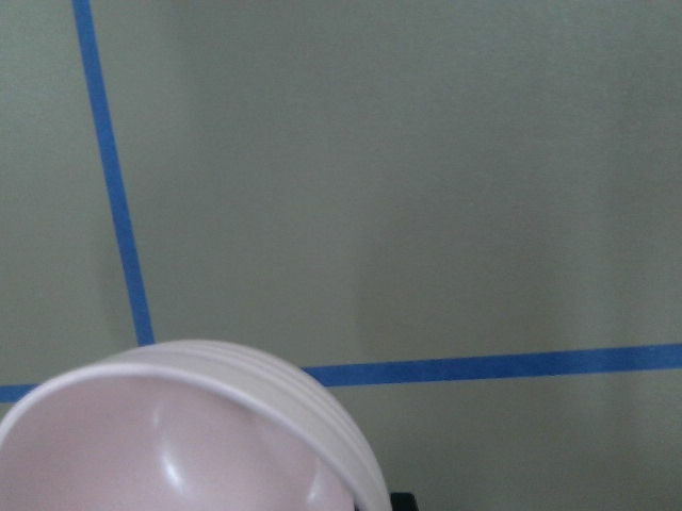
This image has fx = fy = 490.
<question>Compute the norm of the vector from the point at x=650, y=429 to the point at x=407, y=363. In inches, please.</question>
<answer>Roughly 3.9 inches</answer>
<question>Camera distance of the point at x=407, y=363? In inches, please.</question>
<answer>Roughly 8.6 inches</answer>
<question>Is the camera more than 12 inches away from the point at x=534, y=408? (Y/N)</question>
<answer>N</answer>
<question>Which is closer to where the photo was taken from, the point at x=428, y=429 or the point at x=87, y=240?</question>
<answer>The point at x=428, y=429</answer>
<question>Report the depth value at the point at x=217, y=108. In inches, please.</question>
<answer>Roughly 9.0 inches</answer>
